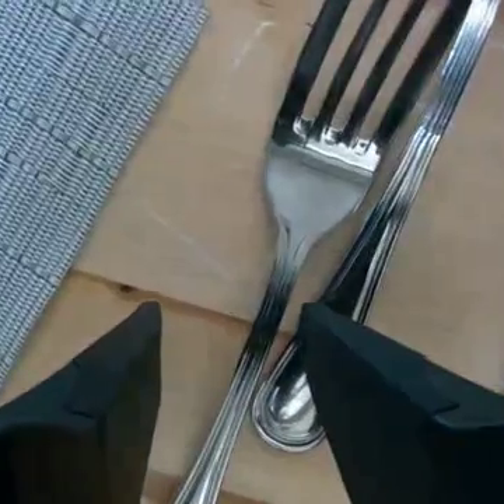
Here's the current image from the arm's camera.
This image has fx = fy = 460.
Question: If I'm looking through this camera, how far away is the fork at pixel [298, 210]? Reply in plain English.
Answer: Along the camera's viewing axis, the fork at pixel [298, 210] is 4.2in out.

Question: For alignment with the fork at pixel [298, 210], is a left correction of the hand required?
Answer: No.

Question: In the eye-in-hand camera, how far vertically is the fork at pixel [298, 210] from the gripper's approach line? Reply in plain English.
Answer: To bring the jaws onto the fork at pixel [298, 210] vertically in the wrist view, the gripper should travel 1.1in up.

